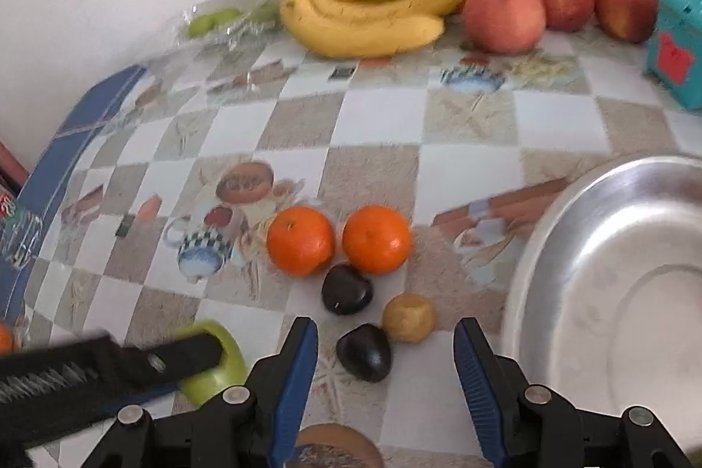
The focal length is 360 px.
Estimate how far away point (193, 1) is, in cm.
39.5
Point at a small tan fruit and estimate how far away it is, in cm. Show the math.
Pixel: (408, 314)
Endpoints: (382, 314), (435, 321)
Apparent size = sqrt((435 - 382)**2 + (321 - 314)**2) = 53 px
Physical size ~ 2.5 cm
Distance = focal length * physical size / apparent size = 360 * 2.5 / 53 = 17.0 cm
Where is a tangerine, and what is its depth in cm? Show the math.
Pixel: (375, 239)
Endpoints: (342, 239), (411, 239)
Apparent size = 411 - 342 = 69 px
Physical size ~ 3.6 cm
Distance = focal length * physical size / apparent size = 360 * 3.6 / 69 = 18.8 cm
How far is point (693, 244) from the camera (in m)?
0.16
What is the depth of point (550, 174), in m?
0.21
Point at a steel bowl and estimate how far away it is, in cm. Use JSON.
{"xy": [618, 317], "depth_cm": 15.8}
